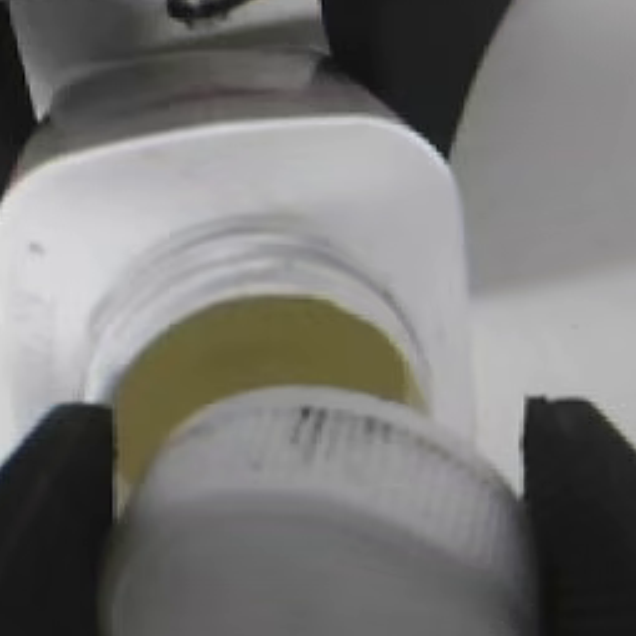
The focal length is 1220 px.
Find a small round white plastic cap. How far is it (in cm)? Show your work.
Location: (320, 582)
Edges: (103, 598), (534, 598)
Span in the image = 534 - 103 = 431 px
Physical span ≈ 3.6 cm
Distance = focal length × physical span / span in the image = 1220 × 3.6 / 431 = 10.2 cm
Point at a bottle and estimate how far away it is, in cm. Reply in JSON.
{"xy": [382, 614], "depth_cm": 9.9}
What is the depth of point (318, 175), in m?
0.141
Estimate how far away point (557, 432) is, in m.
0.108
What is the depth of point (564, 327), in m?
0.247
